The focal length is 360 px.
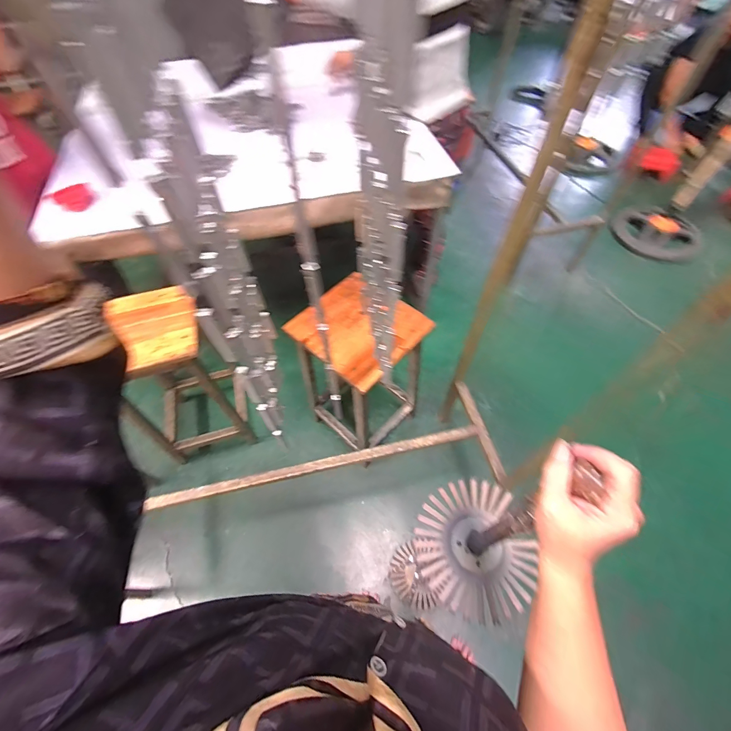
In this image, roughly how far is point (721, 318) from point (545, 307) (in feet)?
5.441

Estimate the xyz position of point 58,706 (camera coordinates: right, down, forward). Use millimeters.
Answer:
(-144, 159, 167)

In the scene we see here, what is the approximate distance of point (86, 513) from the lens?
0.229 meters

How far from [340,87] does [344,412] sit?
3.889 feet

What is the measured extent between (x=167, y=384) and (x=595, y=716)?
164.1 cm

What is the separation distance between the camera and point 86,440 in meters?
0.216

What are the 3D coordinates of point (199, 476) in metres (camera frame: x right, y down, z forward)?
(-0.669, 0.445, 1.434)

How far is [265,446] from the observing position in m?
1.436

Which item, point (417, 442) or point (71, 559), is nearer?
point (71, 559)

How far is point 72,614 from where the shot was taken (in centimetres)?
18.9

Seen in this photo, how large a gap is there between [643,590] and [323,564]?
113.8cm

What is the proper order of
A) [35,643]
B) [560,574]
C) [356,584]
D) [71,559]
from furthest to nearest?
[356,584] → [560,574] → [71,559] → [35,643]

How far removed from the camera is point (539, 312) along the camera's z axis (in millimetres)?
1914

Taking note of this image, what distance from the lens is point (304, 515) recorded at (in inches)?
50.59

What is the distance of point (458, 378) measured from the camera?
116.9cm

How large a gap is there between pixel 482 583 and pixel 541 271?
1.663m

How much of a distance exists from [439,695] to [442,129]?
1.515 meters

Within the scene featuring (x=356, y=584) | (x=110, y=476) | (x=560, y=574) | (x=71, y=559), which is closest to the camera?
(x=71, y=559)

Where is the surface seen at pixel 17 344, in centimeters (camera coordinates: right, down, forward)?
(-17.6, -1.1, 18.0)

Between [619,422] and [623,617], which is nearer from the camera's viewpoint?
[623,617]

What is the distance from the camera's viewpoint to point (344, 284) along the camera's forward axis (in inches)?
41.67

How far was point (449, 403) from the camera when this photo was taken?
134.2 cm

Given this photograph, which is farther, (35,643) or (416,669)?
(416,669)
